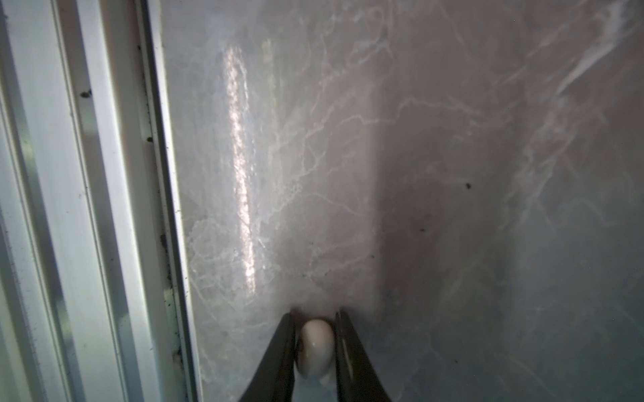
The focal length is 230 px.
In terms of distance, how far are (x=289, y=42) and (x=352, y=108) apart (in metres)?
0.032

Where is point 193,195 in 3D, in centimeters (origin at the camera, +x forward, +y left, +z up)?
(9.2, 4.9, 0.0)

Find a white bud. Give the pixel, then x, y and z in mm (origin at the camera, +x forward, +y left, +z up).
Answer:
(315, 347), at (86, 0, -55)

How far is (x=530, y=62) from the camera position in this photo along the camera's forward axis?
80 mm

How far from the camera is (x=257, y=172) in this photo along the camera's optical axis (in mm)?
90

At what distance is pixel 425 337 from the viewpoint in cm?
9.8

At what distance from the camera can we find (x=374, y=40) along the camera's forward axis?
0.265 feet

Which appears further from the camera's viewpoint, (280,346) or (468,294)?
(468,294)

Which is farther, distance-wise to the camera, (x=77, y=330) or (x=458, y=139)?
(x=77, y=330)

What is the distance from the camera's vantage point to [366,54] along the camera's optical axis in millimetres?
82

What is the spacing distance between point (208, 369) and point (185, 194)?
77mm

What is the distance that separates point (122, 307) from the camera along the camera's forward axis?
104 mm

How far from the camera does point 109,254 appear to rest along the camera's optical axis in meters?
0.101

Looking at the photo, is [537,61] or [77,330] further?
[77,330]

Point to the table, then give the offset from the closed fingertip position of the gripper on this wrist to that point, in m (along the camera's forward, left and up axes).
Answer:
[418, 174], offset (-0.007, -0.041, 0.058)

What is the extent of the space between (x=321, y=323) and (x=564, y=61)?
0.416 ft

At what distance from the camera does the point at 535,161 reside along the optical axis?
0.085 meters

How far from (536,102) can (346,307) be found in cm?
10.3

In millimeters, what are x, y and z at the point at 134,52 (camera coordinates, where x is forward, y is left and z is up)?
(88, 70, 51)
